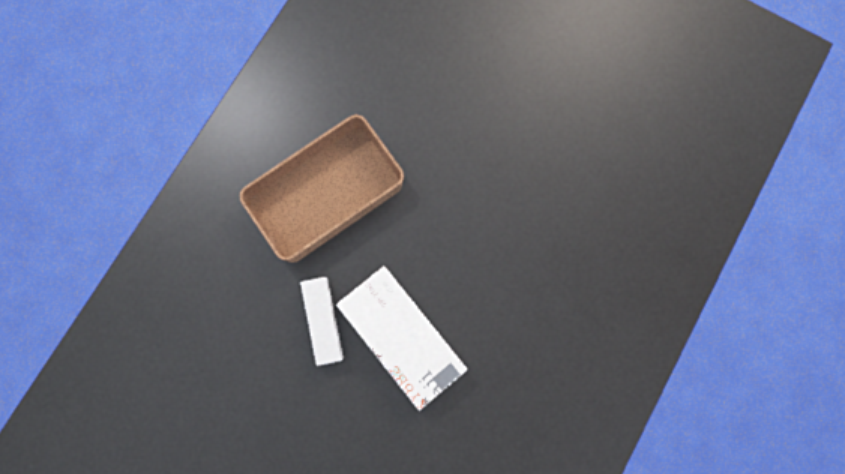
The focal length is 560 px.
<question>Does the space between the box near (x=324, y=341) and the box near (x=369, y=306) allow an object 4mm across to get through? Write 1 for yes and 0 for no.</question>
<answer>1</answer>
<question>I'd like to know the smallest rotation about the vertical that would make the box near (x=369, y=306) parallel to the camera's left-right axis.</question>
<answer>51°</answer>
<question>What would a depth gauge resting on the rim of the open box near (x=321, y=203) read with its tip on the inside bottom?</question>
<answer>34mm</answer>
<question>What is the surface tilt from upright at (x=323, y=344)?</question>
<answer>90°</answer>
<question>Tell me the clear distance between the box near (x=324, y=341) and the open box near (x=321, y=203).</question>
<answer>23mm</answer>
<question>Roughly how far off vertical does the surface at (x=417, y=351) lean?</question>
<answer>90°</answer>
